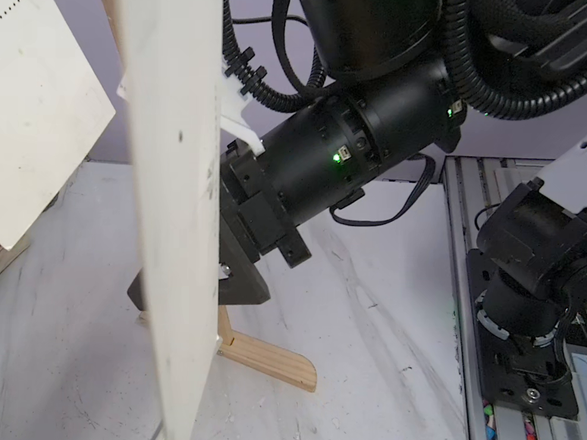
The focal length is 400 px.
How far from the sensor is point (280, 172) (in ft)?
0.774

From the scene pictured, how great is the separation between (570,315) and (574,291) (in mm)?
46

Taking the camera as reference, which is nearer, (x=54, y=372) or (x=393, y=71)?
(x=393, y=71)

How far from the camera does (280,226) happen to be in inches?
8.57

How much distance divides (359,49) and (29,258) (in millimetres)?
586

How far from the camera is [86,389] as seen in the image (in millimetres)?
406

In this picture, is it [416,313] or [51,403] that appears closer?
[51,403]

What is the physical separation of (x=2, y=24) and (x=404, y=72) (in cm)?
20.6

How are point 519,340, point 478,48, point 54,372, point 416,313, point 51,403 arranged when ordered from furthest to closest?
1. point 416,313
2. point 519,340
3. point 54,372
4. point 51,403
5. point 478,48

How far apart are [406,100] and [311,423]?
0.298 metres

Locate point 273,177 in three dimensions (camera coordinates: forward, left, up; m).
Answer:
(0.236, 0.013, 0.022)

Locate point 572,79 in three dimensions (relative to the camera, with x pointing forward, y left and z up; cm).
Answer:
(24.0, -12.4, 6.0)

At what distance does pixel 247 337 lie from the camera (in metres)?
0.464

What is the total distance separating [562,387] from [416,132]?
0.335 m

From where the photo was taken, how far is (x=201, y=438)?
380mm

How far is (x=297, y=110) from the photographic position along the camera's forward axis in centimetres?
25.1

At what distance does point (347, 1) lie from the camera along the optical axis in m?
0.194

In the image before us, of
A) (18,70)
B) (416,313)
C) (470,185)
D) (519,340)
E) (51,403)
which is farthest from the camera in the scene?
(470,185)

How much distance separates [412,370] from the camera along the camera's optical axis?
0.459m

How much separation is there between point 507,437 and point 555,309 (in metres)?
0.120

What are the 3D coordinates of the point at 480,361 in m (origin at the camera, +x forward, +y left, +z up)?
(0.464, -0.179, -0.136)

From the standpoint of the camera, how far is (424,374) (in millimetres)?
455

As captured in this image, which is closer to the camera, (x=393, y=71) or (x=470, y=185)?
(x=393, y=71)
